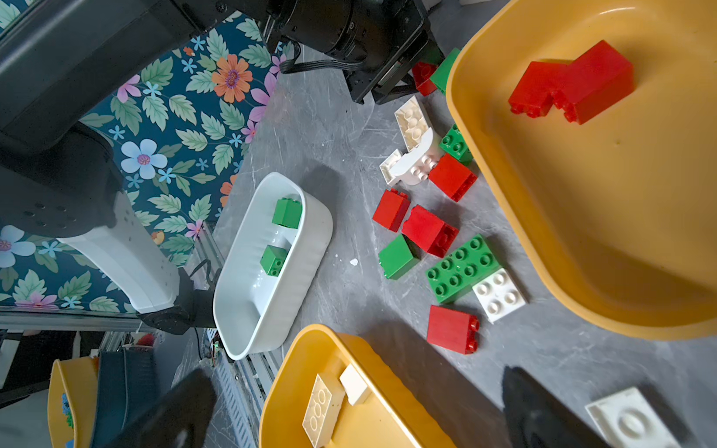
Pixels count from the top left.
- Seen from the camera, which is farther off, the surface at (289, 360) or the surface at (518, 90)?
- the surface at (289, 360)
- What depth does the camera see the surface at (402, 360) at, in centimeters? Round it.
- about 31cm
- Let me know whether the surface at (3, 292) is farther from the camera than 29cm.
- yep
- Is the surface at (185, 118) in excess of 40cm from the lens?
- yep
